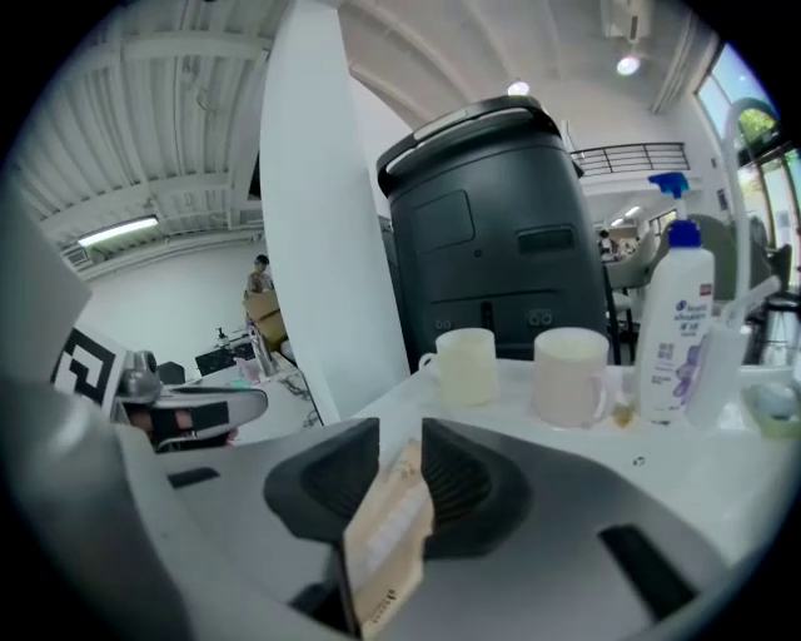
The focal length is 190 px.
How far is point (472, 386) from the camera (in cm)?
24.5
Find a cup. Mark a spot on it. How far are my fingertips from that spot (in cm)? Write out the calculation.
Where the fingertips would meet: pixel (391, 412), depth ≈ 10.7 cm
Cup: pixel (466, 368), depth ≈ 24.4 cm
Forward = object depth - fingertip depth = 24.4 - 10.7 = 13.7 cm
Right of the fingertips ≈ 9.2 cm
Down from the fingertips ≈ 0.8 cm
Straight-line distance = √(forward² + right² + down²) = √(13.7² + 9.2² + 0.8²) = 16.5 cm
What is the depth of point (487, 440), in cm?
7.0
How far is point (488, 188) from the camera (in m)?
0.340
